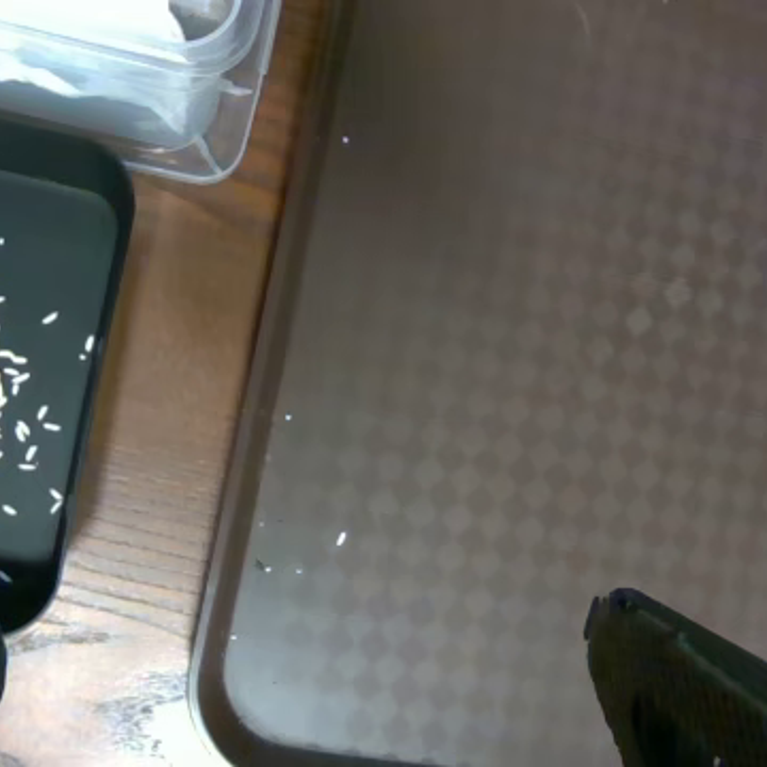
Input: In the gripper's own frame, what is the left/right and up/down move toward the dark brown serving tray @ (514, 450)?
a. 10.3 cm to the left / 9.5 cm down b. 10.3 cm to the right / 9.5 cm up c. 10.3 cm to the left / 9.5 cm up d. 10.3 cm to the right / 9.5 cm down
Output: d
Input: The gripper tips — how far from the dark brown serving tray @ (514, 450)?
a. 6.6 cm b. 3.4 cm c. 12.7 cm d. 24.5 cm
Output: d
